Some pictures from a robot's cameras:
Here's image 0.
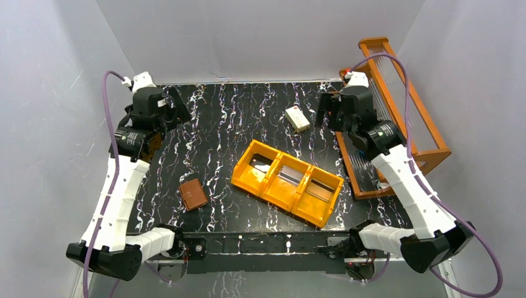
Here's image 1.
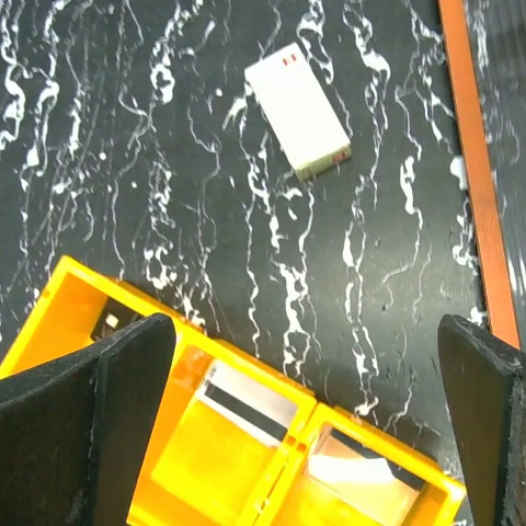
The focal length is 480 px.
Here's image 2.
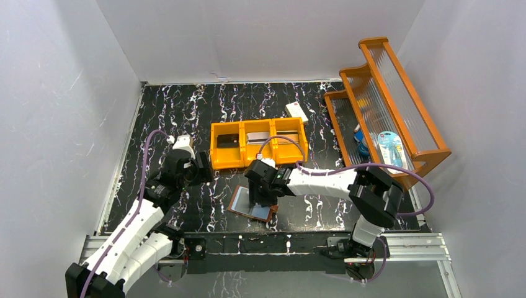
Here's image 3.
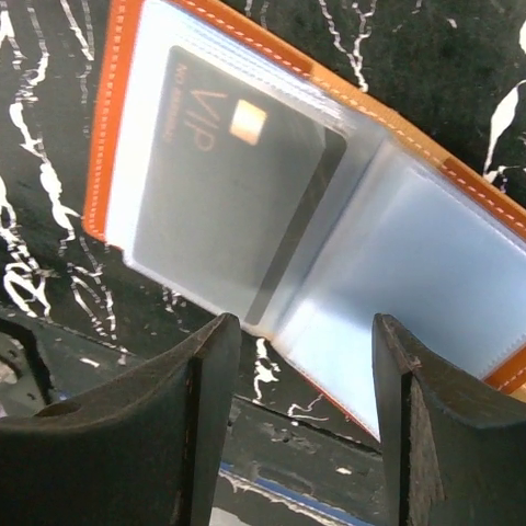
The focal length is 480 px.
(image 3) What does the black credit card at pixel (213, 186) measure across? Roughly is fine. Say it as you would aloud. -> Five centimetres.
